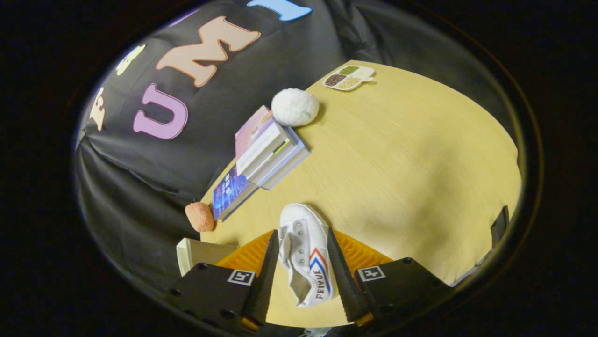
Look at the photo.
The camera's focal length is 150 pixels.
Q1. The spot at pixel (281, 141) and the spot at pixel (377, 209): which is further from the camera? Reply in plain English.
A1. Of the spot at pixel (281, 141) and the spot at pixel (377, 209), the one sitting further away is the spot at pixel (281, 141).

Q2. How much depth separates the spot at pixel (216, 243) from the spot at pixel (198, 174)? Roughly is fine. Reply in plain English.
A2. The spot at pixel (198, 174) is more remote from the camera than the spot at pixel (216, 243) by 225 millimeters.

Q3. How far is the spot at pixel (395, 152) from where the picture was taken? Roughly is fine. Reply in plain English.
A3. Along the camera's viewing axis, the spot at pixel (395, 152) is 250 millimeters out.

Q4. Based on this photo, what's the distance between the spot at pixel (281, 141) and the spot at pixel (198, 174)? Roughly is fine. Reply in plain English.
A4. Taking depth into account, the spot at pixel (281, 141) and the spot at pixel (198, 174) are 681 millimeters apart.

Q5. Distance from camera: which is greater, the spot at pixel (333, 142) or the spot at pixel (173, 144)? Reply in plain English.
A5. Given the spot at pixel (333, 142) and the spot at pixel (173, 144), the farther one from the lens is the spot at pixel (173, 144).

